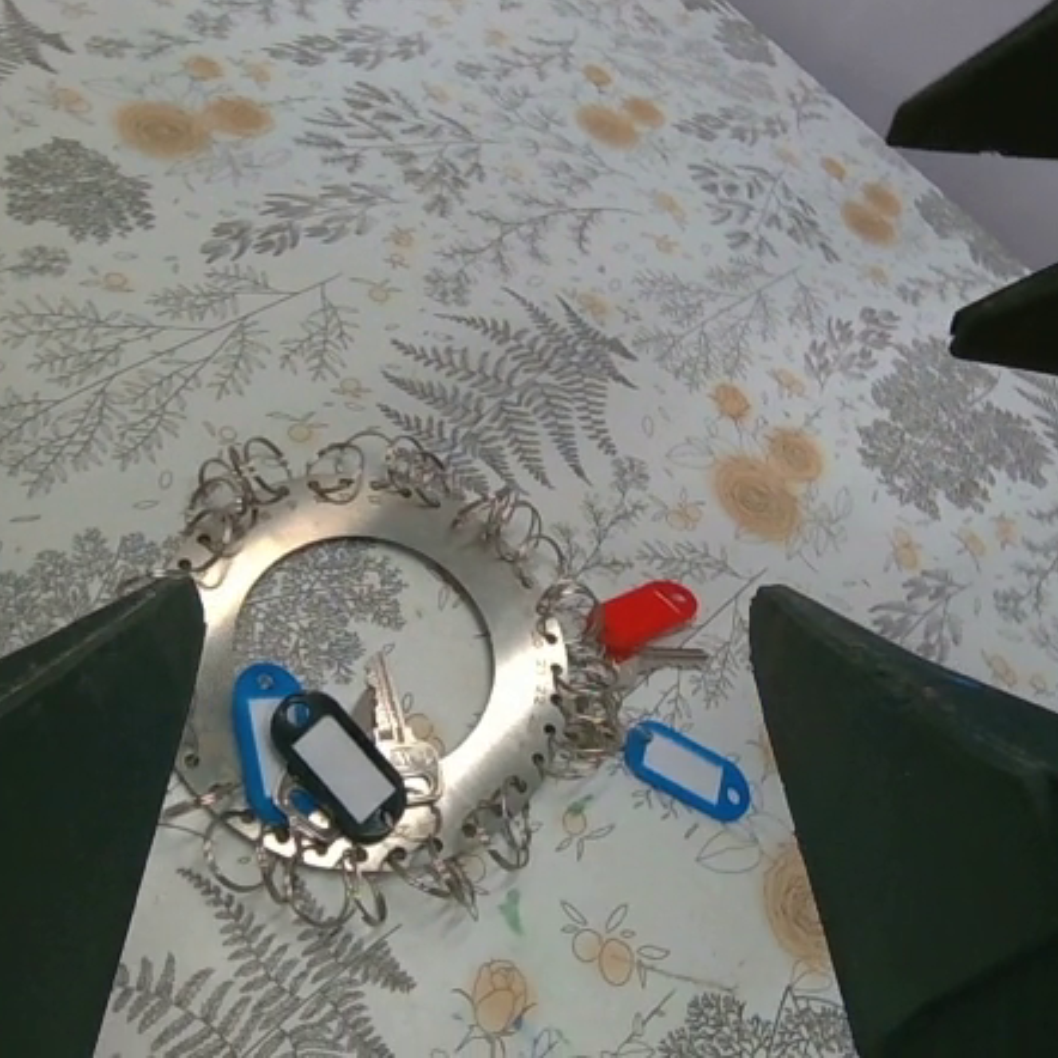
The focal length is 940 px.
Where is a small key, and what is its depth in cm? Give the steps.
Location: (412, 757)
Edges: (366, 677), (435, 800)
Size in pixels = sqrt((435 - 366)**2 + (800 - 677)**2) = 141 px
True size ~ 4.5 cm
Depth = focal length * true size / size in pixels = 940 * 4.5 / 141 = 30.0 cm
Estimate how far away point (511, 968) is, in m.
0.27
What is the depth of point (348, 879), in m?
0.27
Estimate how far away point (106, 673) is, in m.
0.11
